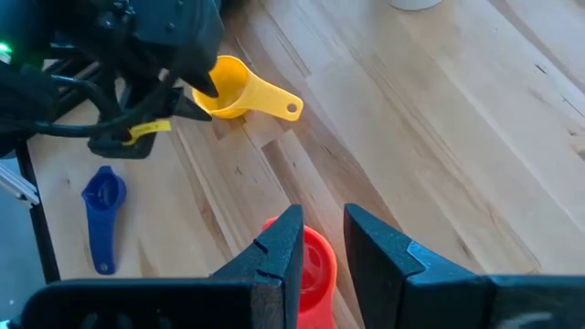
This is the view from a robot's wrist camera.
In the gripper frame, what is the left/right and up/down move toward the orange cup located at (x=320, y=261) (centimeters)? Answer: right by 0.8 cm / down by 12.1 cm
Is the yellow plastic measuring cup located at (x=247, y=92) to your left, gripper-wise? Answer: yes
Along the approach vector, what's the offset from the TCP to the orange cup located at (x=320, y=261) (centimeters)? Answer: 12.7 cm
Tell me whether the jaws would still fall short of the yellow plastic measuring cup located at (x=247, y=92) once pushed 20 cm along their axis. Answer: yes
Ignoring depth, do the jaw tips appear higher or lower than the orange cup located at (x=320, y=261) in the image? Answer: higher
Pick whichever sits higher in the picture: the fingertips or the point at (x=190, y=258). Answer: the fingertips
